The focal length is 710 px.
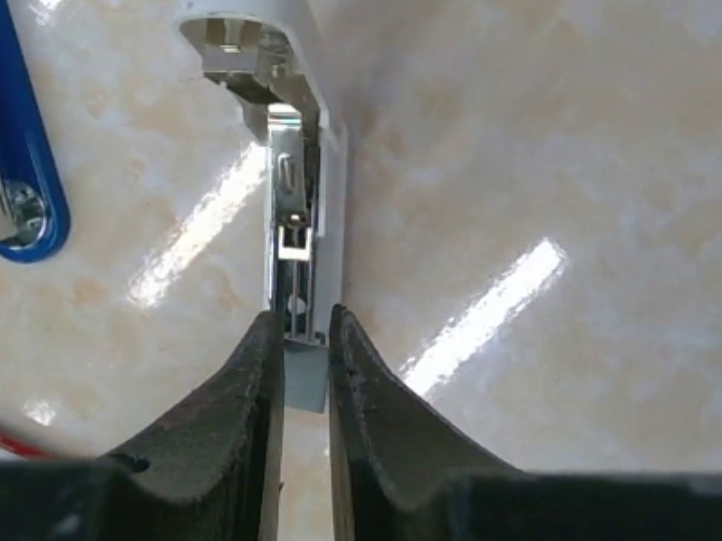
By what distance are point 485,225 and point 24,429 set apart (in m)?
0.218

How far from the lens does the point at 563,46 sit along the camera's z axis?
0.803ft

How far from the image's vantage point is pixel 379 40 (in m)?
0.251

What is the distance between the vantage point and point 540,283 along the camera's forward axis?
0.268 m

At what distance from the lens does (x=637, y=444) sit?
0.918ft

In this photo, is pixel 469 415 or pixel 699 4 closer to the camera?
pixel 699 4

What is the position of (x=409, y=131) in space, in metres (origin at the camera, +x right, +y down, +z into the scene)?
(0.018, -0.051, 0.258)

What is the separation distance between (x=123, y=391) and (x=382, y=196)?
13.9 centimetres

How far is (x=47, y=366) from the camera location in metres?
0.300

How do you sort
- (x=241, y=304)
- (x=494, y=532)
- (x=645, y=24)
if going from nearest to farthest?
(x=494, y=532)
(x=645, y=24)
(x=241, y=304)

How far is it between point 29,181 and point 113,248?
4.1 centimetres

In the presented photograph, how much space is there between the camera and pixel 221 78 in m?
0.167

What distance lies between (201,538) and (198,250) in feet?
0.786

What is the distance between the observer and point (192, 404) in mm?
94

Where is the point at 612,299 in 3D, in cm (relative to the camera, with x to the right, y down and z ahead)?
(9.2, 1.0, 26.6)

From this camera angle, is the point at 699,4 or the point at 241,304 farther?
the point at 241,304

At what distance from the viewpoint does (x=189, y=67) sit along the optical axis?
0.855 ft

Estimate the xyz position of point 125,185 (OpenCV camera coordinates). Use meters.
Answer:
(-0.093, -0.034, 0.275)

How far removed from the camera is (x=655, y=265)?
0.261 metres

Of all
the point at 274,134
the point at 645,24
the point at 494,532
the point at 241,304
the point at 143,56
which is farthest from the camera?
the point at 241,304

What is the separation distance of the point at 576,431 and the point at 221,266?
0.499 feet

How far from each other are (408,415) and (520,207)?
181 millimetres

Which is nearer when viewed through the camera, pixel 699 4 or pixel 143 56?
pixel 699 4
